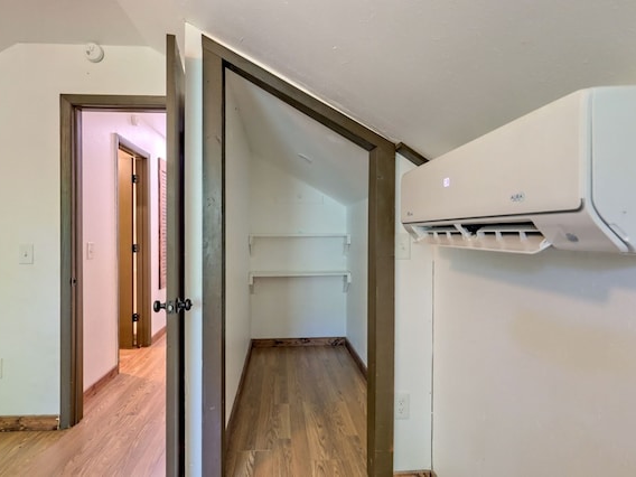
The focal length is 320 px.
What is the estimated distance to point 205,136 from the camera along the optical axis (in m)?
1.36

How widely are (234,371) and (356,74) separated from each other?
185cm

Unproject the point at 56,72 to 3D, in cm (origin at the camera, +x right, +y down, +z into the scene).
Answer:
(-161, -102, 189)

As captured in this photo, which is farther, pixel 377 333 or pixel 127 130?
pixel 127 130

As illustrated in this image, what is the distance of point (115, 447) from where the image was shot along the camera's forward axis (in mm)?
1734

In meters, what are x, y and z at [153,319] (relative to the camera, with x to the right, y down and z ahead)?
(-1.78, 0.88, 3.39)

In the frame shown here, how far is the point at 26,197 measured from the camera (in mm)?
1891

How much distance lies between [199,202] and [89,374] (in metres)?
1.78

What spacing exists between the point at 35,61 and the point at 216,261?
182 cm

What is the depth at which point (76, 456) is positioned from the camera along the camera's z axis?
1662mm

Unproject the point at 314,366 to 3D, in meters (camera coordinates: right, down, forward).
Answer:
(-0.04, 1.17, 2.91)

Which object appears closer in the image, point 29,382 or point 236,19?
point 236,19

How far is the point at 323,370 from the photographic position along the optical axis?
283 centimetres

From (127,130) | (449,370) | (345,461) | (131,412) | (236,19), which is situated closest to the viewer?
(236,19)

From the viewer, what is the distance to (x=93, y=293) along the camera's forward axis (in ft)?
7.54

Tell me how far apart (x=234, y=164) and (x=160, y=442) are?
1707 mm

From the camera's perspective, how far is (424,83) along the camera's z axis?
0.97 meters

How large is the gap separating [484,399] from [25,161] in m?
2.72

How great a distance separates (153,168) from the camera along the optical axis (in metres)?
3.44

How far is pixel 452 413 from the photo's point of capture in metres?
1.40

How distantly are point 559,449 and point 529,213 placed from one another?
68 centimetres

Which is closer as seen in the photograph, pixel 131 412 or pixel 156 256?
pixel 131 412

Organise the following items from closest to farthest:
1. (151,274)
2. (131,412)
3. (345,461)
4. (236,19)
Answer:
(236,19), (345,461), (131,412), (151,274)
